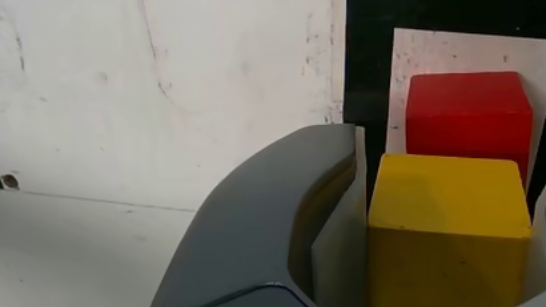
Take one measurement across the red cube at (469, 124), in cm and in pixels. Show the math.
Real size ≈ 3.8 cm
Edge pixels: (405, 121), (532, 128)
Size in pixels = √((532 - 405)² + (128 - 121)²) = 127 px
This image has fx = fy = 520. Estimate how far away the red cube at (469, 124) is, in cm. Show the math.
Distance = focal length · real size / size in pixels = 520 · 3.8 / 127 = 15.6 cm
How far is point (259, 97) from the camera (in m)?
0.21
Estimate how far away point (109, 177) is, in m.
0.24
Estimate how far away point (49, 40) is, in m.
0.21
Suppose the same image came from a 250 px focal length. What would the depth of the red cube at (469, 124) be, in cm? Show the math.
Distance = focal length · real size / size in pixels = 250 · 3.8 / 127 = 7.5 cm
